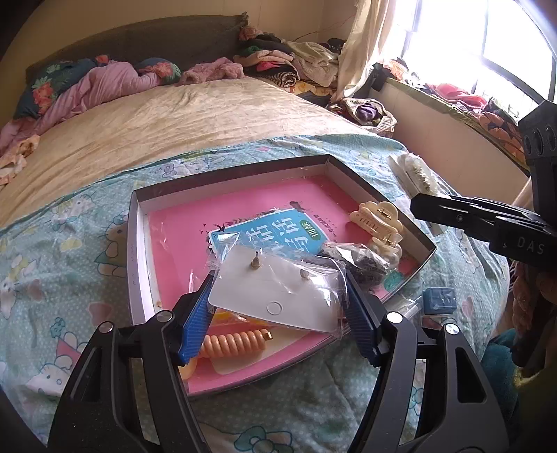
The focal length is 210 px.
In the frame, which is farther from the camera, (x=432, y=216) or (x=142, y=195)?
(x=142, y=195)

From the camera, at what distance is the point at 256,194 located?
29.0 centimetres

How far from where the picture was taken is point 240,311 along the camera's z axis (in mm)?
90

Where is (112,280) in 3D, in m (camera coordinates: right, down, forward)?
(-0.169, 0.059, 0.165)

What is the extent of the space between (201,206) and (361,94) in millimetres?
1908

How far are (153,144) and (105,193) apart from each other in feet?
0.609

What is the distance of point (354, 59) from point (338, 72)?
196 millimetres

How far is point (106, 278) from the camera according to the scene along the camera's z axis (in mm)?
164

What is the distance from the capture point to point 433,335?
6.1 cm

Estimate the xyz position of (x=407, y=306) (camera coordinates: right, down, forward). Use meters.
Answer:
(0.132, 0.086, 0.178)

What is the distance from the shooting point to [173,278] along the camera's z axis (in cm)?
18.3

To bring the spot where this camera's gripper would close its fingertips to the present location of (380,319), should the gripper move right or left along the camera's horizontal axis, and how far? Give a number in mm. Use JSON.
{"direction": "right", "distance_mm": 41}

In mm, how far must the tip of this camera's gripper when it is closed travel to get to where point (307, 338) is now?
71

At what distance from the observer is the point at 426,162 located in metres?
1.368

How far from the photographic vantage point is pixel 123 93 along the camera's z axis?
2.739 ft

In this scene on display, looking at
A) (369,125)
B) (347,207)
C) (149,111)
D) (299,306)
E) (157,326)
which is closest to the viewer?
(157,326)

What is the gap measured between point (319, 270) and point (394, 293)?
10.1 centimetres

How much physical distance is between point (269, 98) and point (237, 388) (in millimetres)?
904

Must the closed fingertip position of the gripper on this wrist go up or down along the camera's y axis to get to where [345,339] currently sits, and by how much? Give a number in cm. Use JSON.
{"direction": "down", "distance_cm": 7.1}

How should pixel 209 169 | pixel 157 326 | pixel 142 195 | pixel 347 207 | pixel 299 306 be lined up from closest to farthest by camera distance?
pixel 157 326, pixel 299 306, pixel 142 195, pixel 347 207, pixel 209 169

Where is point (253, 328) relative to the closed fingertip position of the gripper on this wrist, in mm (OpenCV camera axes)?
(-19, 51, 26)

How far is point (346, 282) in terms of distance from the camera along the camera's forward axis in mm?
104

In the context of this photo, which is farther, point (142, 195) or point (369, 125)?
point (369, 125)

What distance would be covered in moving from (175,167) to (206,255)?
19.8cm

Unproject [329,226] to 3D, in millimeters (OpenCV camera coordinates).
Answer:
(64, 5, 258)

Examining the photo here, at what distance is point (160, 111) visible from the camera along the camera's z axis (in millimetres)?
574

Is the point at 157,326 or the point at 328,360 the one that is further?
the point at 328,360
